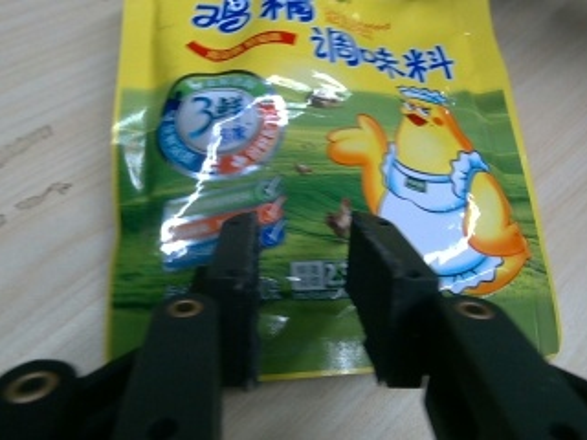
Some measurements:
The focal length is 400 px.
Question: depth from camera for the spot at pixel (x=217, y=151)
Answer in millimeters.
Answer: Approximately 128 millimeters

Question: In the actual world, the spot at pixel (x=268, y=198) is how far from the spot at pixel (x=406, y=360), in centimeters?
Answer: Approximately 6.3 centimeters

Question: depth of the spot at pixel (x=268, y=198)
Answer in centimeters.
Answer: Approximately 12.2 centimeters

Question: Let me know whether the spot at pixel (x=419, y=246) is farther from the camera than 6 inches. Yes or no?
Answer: No

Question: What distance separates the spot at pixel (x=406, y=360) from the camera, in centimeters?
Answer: Approximately 7.7 centimeters

